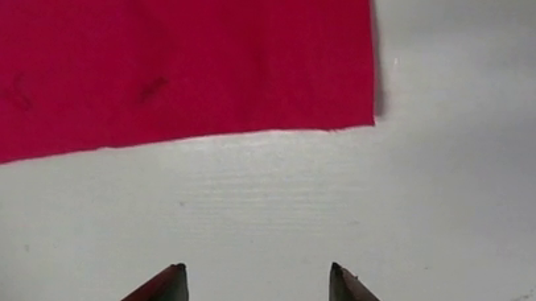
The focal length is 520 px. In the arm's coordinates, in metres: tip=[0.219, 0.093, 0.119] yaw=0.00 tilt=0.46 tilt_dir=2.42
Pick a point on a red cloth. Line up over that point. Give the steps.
Red cloth: pixel (16, 31)
Where the gripper would land: (354, 125)
Error right in the picture ≈ -0.185 m
Error up in the picture ≈ 0.030 m
Picture right, in the arm's axes = (cos(yaw), sin(yaw)) = (cos(0.00), sin(0.00)) = (1.000, 0.000)
Picture up, in the arm's axes = (-sin(yaw), cos(yaw)) = (0.000, 1.000)
Move = error right × picture right + error up × picture up = -0.185 × (1.000, 0.000) + 0.030 × (0.000, 1.000) = (-0.185, 0.030) m
New position = tip + move = (0.219, 0.093) + (-0.185, 0.030) = (0.034, 0.123) m
Length of the move = √((-0.185)² + 0.030²) = 0.187 m
Lined up to begin with (within 0.02 m)? 0.187 ≥ 0.02, so no
